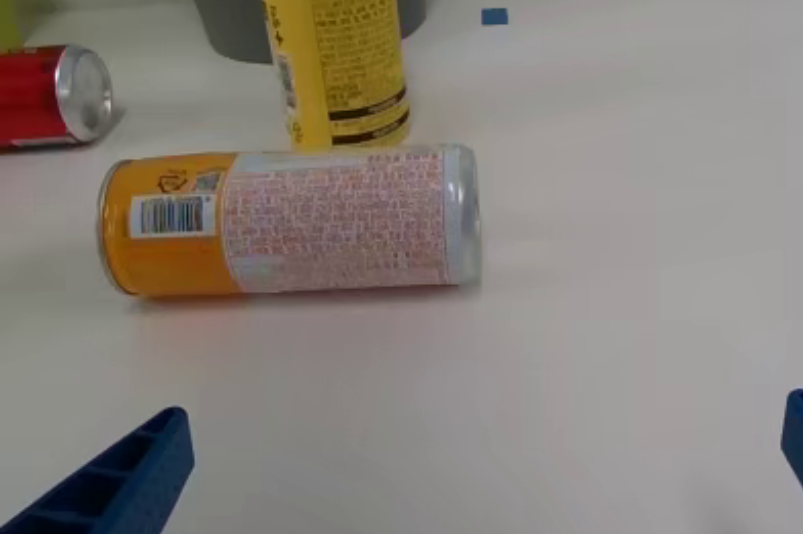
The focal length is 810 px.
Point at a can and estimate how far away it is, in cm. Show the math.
Position in the image: (379, 217)
Edge pixels: (97, 229), (477, 214)
Span in the image = √((477 - 97)² + (229 - 214)²) = 380 px
Real span ≈ 13.3 cm
Depth = focal length × real span / span in the image = 810 × 13.3 / 380 = 28.4 cm
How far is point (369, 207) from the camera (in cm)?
27.7
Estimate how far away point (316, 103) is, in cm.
38.3
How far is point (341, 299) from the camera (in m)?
0.303
